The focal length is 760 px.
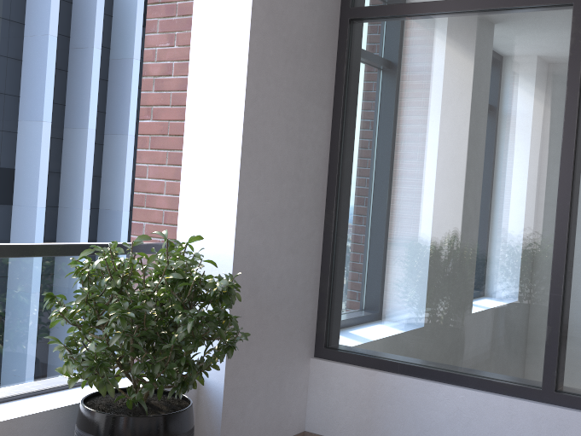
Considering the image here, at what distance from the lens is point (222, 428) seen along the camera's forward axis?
11.5 ft

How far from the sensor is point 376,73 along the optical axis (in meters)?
4.00

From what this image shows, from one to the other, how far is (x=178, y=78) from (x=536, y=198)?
1.80 metres

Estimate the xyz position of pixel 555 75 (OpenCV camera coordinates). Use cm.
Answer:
(124, -67, 349)

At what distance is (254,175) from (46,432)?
143cm

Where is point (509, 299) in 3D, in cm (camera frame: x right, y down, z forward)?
(105, 39, 358)

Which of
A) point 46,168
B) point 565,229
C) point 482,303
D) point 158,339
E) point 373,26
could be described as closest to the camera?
point 158,339

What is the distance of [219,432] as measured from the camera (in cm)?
350

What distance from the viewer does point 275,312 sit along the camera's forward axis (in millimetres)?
3806

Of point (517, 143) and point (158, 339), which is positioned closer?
point (158, 339)

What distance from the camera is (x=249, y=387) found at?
12.0ft

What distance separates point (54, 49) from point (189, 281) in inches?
2444

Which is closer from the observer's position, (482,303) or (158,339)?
(158,339)

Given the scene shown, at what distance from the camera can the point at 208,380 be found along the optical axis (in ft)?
11.6

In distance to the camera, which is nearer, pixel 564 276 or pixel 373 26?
pixel 564 276

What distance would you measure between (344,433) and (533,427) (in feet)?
3.33

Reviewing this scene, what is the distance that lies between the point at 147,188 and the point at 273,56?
0.90 meters

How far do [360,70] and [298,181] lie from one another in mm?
714

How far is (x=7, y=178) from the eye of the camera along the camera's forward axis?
201 feet

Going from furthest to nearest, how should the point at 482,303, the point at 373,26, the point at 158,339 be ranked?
the point at 373,26 → the point at 482,303 → the point at 158,339

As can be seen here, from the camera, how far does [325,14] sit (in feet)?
13.1

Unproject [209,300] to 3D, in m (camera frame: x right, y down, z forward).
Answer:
(-0.29, 0.30, 2.77)

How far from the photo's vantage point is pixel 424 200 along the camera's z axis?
12.6 ft
